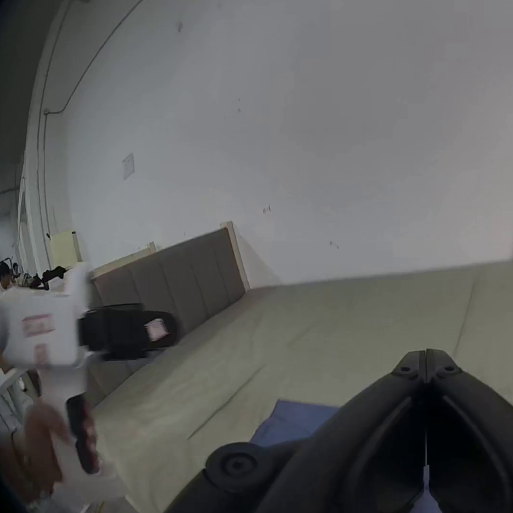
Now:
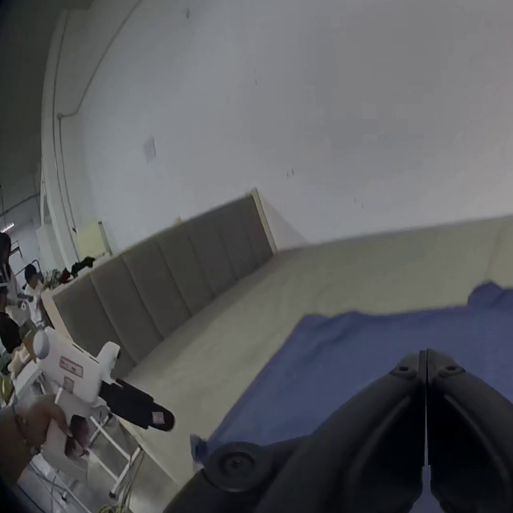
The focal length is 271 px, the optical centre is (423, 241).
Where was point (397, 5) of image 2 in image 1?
[385, 46]
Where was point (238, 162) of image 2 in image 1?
[216, 192]
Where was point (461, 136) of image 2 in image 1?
[440, 184]
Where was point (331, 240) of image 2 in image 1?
[305, 280]
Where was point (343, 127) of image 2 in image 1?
[322, 167]
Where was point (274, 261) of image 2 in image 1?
[246, 299]
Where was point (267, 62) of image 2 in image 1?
[253, 92]
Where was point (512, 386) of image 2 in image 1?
hidden
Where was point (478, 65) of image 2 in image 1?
[460, 112]
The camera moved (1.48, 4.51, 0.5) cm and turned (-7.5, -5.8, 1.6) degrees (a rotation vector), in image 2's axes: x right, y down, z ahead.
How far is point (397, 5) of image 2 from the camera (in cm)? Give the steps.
Same point in image 1: (385, 46)
Lens distortion: too large to triangulate
Depth by eye ≈ 87.6 cm
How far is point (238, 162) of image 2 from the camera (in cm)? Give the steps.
Same point in image 1: (216, 192)
Lens distortion: too large to triangulate
Depth by eye ≈ 126.1 cm
